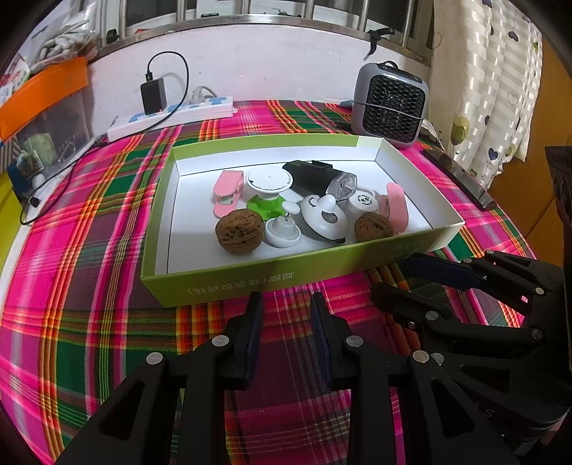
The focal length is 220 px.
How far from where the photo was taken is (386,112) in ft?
0.867

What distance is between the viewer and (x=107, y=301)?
115mm

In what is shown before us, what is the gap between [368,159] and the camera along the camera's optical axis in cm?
25.2

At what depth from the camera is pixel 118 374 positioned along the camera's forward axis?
8.6cm

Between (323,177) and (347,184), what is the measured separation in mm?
19

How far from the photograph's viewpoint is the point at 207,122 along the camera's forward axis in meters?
0.313

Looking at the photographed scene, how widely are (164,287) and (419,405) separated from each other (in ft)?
0.395

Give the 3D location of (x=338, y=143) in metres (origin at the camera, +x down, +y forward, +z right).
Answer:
(-0.112, 0.226, 0.059)

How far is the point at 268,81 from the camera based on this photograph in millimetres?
399

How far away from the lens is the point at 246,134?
28.5 centimetres

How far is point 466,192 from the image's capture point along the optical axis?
0.252 meters

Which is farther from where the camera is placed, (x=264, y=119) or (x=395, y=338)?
(x=264, y=119)

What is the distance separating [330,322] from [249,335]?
35mm

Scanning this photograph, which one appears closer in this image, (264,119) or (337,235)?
(337,235)

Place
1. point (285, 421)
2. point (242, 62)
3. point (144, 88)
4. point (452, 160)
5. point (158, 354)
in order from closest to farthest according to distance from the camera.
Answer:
point (158, 354)
point (285, 421)
point (144, 88)
point (452, 160)
point (242, 62)

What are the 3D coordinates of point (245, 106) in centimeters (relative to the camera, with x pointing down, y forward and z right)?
(-28.7, 39.2, -8.5)

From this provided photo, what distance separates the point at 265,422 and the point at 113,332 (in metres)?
0.109

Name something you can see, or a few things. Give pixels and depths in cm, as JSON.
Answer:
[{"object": "green box", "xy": [250, 275], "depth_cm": 11.2}, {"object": "power strip", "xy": [174, 119], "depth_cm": 31.0}, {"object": "white panda gadget", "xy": [323, 222], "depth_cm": 14.8}]
